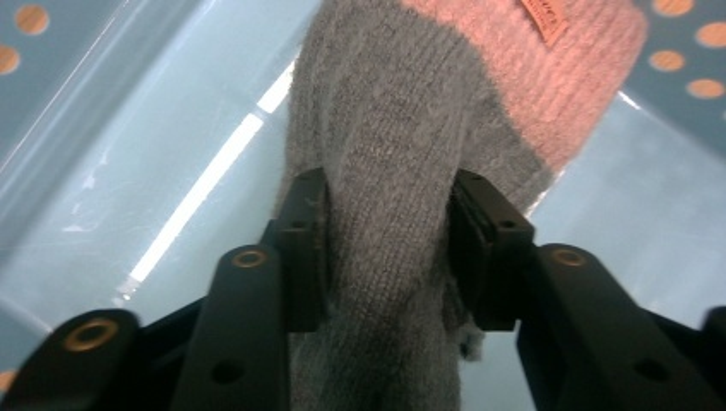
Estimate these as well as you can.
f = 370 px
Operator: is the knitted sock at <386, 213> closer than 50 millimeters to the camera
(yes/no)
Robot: no
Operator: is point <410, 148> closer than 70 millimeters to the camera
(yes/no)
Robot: no
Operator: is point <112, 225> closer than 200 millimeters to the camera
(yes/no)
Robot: yes
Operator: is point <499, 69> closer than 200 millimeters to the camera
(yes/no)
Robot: yes
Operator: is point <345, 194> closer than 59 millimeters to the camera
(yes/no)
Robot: no
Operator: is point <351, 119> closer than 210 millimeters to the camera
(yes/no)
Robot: yes
